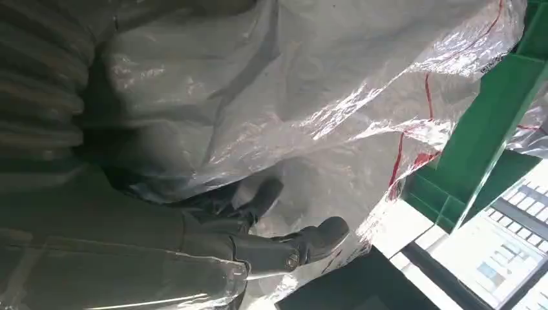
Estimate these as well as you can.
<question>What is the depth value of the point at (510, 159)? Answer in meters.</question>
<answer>About 0.475 m from the camera.</answer>
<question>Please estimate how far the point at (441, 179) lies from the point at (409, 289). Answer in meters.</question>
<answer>~0.167 m</answer>
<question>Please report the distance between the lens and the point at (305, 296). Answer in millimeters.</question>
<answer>Maybe 313 mm.</answer>
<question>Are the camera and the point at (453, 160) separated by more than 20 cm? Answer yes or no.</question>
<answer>yes</answer>
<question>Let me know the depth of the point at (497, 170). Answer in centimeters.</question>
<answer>Its depth is about 46.7 cm.</answer>
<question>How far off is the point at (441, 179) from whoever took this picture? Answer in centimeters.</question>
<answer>38.9 cm from the camera.</answer>
